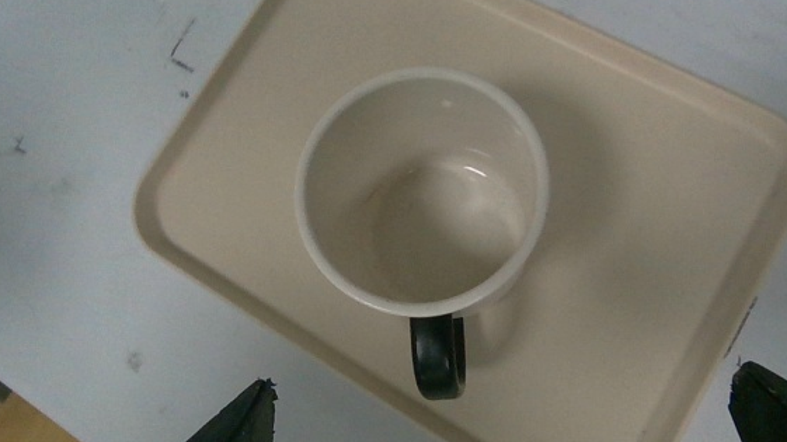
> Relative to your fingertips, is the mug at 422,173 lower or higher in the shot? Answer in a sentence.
In the shot, the mug at 422,173 appears higher than the fingertips.
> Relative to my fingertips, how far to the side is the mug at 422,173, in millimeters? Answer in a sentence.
The horizontal offset in the image from the tool tip to the mug at 422,173 is 15 mm to the left.
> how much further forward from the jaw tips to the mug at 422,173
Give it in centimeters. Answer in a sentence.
Looking down the gripper's axis, the fingertips are behind the mug at 422,173 by 21.0 cm.
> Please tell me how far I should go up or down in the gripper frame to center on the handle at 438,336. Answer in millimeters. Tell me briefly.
It's 62 mm down in the gripper's frame.
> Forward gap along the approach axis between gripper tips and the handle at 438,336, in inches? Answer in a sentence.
Only counting the approach direction, the handle at 438,336 is forward of the fingertip plane by 3.7 in.
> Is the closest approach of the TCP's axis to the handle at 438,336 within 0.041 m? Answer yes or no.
No
